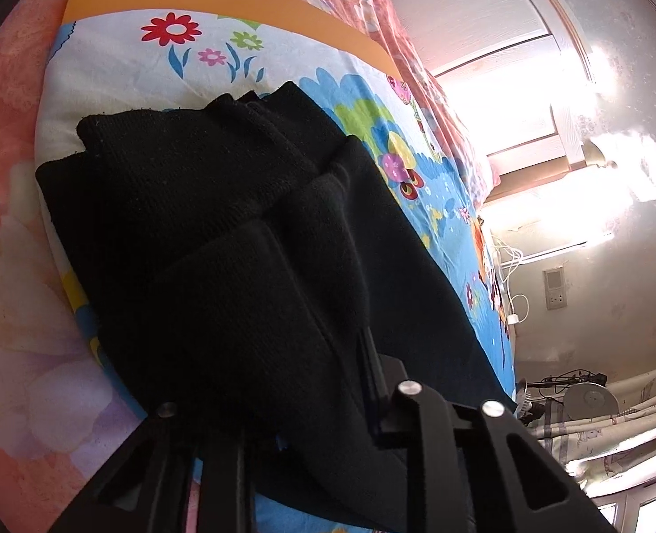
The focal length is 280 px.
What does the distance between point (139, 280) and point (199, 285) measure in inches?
1.02

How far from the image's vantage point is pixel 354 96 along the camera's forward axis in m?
0.257

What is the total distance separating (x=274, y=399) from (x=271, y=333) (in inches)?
0.85

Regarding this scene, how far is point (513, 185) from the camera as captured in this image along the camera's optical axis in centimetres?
72.2

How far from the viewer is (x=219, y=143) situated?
106 millimetres

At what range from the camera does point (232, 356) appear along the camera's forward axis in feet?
0.252

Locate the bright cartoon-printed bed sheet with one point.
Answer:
(123, 65)

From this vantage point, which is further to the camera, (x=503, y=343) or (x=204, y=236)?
(x=503, y=343)

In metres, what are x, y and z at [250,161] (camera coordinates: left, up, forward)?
(0.034, 0.046, 0.112)

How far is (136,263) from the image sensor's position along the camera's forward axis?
0.251ft

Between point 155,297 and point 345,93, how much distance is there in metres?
0.263

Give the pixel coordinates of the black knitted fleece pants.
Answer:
(226, 251)

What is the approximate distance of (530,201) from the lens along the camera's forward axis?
27.89 inches

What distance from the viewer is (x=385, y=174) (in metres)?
0.266

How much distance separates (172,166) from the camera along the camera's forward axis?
0.283 ft

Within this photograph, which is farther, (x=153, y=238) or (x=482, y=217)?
(x=482, y=217)

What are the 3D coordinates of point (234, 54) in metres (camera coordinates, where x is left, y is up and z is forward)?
(0.066, 0.148, 0.142)

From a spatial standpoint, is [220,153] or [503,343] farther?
[503,343]

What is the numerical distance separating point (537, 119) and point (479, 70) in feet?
0.801
